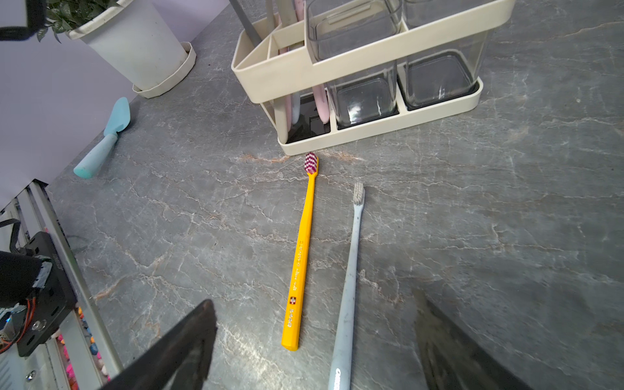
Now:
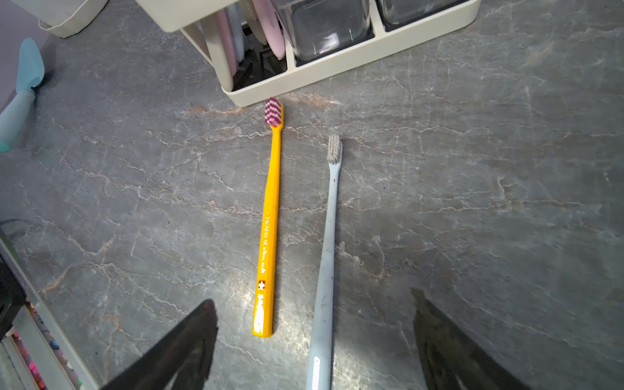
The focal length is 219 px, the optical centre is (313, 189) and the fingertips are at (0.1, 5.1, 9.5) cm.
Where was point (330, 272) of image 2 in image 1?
[352, 293]
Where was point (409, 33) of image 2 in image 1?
[423, 113]
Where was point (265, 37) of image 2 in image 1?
[316, 107]
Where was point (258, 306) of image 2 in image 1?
[288, 320]
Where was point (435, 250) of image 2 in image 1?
[442, 281]
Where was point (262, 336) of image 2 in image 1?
[289, 349]
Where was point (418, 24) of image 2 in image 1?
[431, 108]
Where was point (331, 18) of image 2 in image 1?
[367, 98]
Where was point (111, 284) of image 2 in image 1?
[157, 295]
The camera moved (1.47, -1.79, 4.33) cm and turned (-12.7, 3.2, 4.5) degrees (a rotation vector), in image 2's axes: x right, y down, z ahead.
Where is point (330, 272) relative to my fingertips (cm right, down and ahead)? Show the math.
Same point in image 1: (352, 293)
Lens distortion: small
Without the rotation = (352, 293) rotated by (12.7, -3.2, -4.5) degrees = (343, 235)
Parallax in y = 235 − 272 = -37 px
Pixels from centre = 235 − 189 = 46 px
Depth = (focal length × move down − pixels from centre × move ahead) ÷ parallax = (219 × (-1.79) − 46 × 4.33) ÷ (-37) = (-392.01 − 199.18) ÷ (-37) = -591.19 ÷ (-37) = 16.0 cm
Right of the camera ≈ 1.3 cm
Down from the camera ≈ 5.6 cm
Offset = (right, down, depth) − fingertips = (1.3, 5.6, 16.0) − (0.1, 5.1, 9.5) = (1.2, 0.5, 6.5) cm
Between the fingers? no
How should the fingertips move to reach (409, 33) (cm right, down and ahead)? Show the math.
Same point in image 1: (423, 113)
Lens distortion: small, but non-square pixels can throw off triangulation
Depth ≈ 17.4 cm
Right of the camera ≈ 7.7 cm
Down from the camera ≈ -11.6 cm
Offset = (right, down, depth) − fingertips = (7.7, -11.6, 17.4) − (0.1, 5.1, 9.5) = (7.6, -16.7, 7.9) cm
Between the fingers? no
